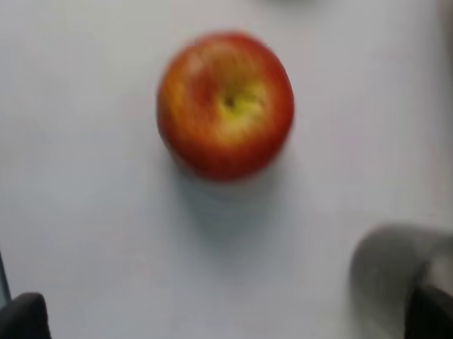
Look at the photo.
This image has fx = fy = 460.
How big is the gap between the gripper tips and the apple at (226, 104)?
147 millimeters
